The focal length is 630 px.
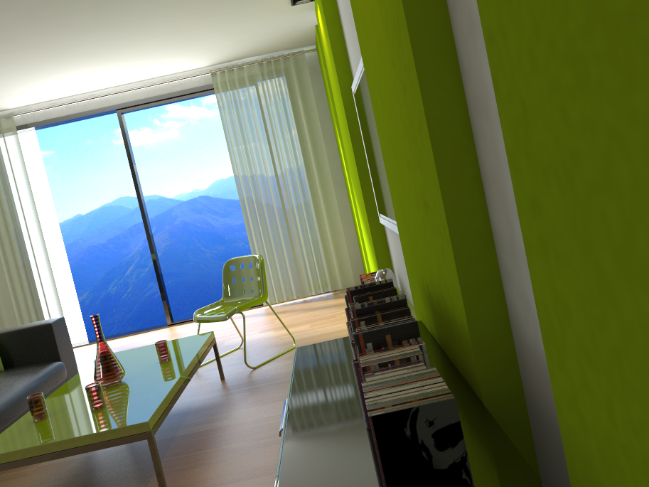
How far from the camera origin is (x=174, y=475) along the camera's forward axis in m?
2.99

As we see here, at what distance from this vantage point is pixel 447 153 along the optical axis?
1.48 metres

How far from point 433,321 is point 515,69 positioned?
141cm

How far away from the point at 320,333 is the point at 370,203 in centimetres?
132

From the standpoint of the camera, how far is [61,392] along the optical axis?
3.61 metres

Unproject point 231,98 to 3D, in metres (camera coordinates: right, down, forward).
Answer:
(-0.98, -1.53, 6.63)

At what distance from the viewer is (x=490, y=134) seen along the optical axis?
4.40 ft

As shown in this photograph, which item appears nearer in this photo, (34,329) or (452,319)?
(452,319)

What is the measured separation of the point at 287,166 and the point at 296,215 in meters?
0.54

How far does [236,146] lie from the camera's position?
668cm

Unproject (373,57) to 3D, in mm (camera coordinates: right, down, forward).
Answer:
(170, -646, 2175)

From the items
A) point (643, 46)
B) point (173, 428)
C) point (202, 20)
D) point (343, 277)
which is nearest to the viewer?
point (643, 46)

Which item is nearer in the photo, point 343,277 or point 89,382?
point 89,382

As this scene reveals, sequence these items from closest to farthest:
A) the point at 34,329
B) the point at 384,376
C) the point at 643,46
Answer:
the point at 643,46
the point at 384,376
the point at 34,329

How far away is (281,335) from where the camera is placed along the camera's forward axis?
5.40 metres

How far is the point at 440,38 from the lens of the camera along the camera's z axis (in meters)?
1.46

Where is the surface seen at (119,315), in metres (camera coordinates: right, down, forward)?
(-4.12, 1.44, 12.73)

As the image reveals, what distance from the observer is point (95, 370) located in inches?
137

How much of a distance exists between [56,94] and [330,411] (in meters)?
5.78

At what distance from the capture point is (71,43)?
482 centimetres

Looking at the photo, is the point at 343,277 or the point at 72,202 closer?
the point at 343,277

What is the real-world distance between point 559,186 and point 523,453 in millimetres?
1023

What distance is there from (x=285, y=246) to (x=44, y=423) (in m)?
3.91
